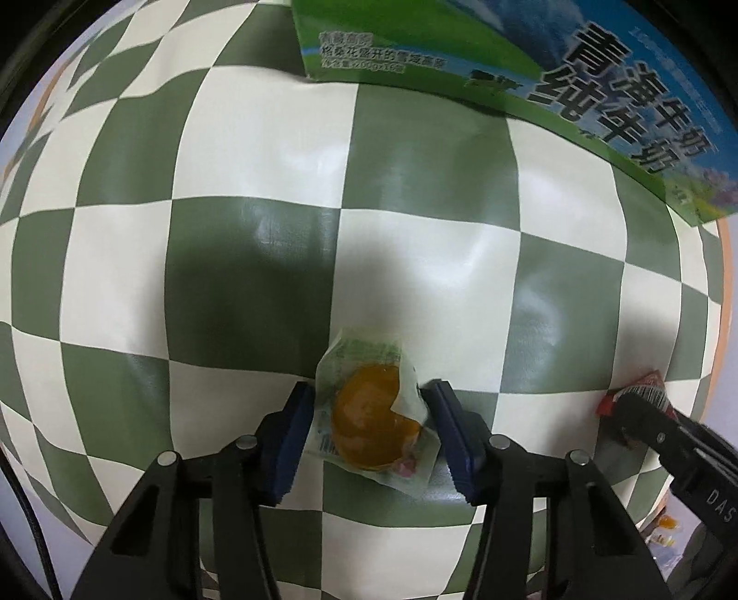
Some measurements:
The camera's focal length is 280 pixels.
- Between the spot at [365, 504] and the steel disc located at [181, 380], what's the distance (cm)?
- Steel disc not found
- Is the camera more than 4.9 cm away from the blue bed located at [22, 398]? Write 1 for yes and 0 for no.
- Not visible
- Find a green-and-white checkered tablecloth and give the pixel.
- [258, 259]
